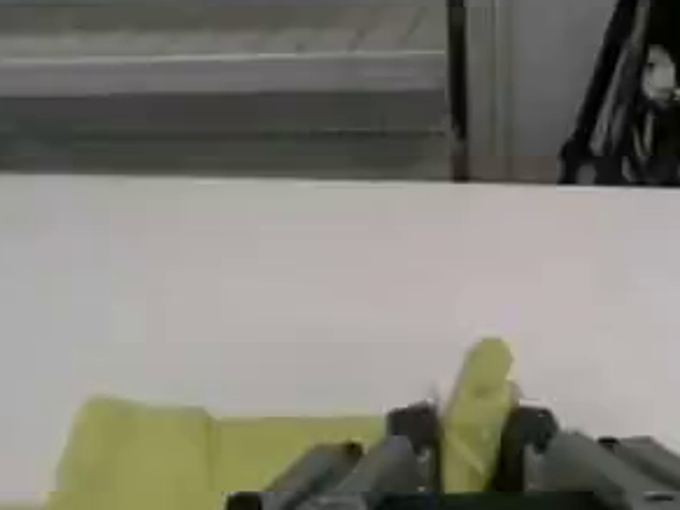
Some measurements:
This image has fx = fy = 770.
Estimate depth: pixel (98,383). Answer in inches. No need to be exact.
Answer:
11 in
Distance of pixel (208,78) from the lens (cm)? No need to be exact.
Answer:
89 cm
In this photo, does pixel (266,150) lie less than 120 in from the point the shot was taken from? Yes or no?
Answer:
yes
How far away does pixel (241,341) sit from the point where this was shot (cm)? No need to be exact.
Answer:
28 cm
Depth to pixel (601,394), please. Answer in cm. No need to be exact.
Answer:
23 cm
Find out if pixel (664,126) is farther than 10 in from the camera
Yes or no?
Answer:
yes
